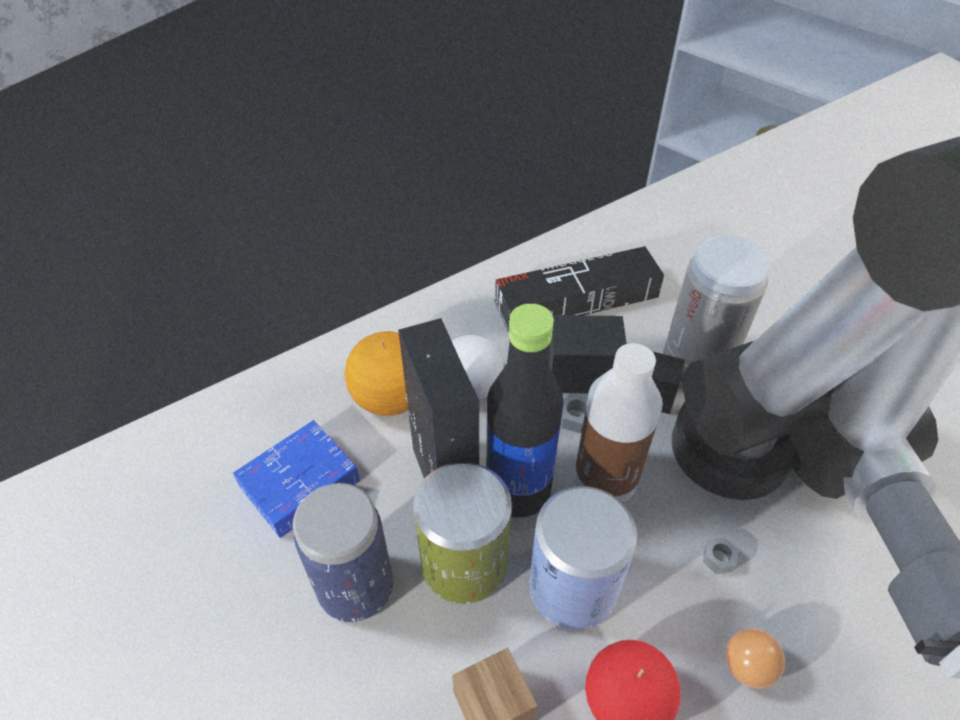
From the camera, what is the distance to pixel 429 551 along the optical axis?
0.577 metres

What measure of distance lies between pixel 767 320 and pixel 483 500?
435 mm

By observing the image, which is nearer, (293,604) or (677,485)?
(293,604)

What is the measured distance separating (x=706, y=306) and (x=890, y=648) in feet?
1.037

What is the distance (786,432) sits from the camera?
0.645 meters

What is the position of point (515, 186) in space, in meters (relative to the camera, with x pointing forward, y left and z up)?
(2.377, -0.110, 0.540)

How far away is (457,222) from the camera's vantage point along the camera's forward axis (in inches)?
89.34

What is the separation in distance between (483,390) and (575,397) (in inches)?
3.63

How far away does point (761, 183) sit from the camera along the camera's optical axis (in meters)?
0.989

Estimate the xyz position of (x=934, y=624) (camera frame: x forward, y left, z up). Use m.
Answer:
(0.527, -0.313, -0.182)

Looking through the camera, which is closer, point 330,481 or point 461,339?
point 330,481

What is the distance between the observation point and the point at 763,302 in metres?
0.855

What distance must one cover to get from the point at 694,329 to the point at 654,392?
0.146 metres

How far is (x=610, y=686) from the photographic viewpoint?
53.9 cm

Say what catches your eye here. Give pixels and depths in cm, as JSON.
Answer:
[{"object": "bottle", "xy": [525, 413], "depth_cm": 57.1}, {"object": "box", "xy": [293, 474], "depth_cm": 68.4}]

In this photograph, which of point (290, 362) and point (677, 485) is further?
point (290, 362)

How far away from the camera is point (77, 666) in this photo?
60.4cm

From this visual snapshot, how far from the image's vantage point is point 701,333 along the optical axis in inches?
28.23
